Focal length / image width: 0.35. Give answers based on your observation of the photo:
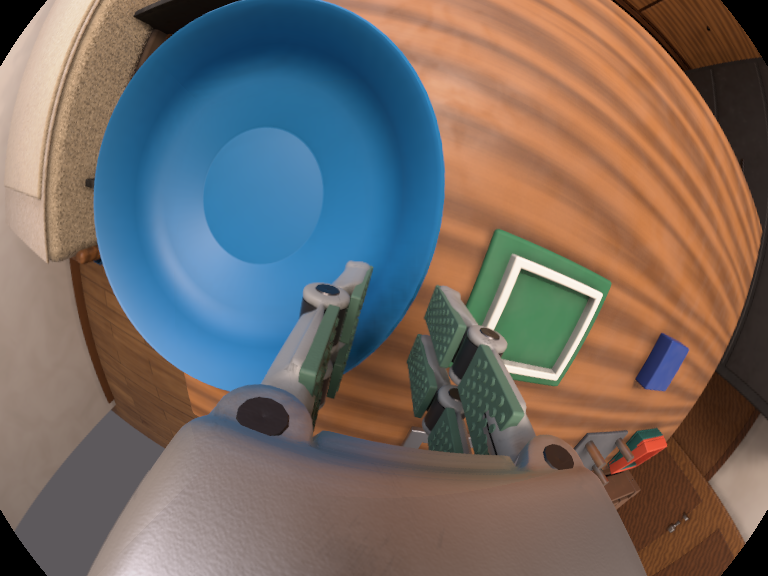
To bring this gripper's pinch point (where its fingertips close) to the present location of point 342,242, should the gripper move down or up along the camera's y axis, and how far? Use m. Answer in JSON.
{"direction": "up", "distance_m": 0.054}

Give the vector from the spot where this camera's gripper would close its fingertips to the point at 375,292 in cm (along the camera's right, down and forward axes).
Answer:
(-0.9, -1.9, 3.5)

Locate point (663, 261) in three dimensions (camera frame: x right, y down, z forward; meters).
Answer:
(0.338, -0.032, 0.194)

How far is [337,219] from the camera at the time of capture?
0.605 ft

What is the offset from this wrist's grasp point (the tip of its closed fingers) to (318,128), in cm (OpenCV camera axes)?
(-5.0, -13.5, 3.5)

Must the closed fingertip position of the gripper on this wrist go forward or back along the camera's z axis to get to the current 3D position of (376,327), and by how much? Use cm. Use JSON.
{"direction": "forward", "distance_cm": 1.8}

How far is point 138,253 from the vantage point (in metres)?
0.16

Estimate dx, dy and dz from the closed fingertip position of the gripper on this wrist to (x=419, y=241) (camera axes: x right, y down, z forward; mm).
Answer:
(14, -45, 3)

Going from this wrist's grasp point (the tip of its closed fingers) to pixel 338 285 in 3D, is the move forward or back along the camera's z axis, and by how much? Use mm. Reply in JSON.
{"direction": "back", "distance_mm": 30}

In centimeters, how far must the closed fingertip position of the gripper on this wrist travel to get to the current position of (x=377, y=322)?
2.1

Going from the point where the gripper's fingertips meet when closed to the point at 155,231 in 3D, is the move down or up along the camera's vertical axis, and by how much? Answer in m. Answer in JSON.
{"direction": "up", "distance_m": 0.072}

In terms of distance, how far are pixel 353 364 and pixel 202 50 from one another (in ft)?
0.78

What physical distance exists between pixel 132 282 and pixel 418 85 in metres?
0.25

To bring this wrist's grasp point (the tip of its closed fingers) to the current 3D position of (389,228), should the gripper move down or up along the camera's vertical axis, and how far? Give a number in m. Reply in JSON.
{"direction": "up", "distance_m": 0.059}

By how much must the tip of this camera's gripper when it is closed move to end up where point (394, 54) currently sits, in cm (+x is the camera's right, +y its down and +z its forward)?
(0.1, -13.1, -3.6)

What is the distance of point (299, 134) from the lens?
0.17 metres

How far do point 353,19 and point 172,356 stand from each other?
0.25 m

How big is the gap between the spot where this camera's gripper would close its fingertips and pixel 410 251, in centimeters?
4.4

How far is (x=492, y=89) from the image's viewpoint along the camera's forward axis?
0.16 meters

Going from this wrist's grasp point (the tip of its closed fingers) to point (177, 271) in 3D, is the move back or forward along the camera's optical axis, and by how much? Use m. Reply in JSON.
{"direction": "forward", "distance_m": 0.060}
